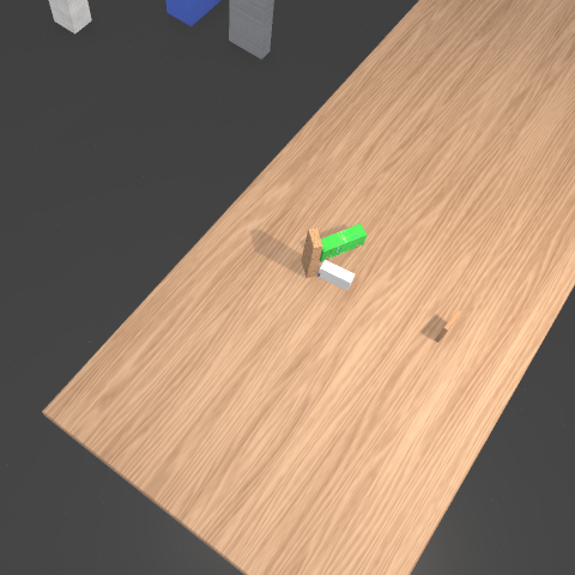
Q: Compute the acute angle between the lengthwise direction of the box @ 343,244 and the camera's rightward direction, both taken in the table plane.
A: ~27 degrees
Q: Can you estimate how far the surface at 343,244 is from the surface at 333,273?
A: ~5.6 centimeters
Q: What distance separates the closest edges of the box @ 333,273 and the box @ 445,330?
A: ~15.9 centimeters
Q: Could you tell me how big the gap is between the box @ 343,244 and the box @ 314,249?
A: ~1.4 centimeters
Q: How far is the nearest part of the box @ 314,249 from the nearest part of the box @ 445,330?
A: ~21.7 centimeters
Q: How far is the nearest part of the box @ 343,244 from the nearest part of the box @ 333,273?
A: ~1.1 centimeters
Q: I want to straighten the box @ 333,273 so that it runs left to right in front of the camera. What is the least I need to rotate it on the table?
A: ~27 degrees
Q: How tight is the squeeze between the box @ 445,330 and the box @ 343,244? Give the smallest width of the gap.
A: ~19.1 centimeters
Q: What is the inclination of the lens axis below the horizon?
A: ~63 degrees
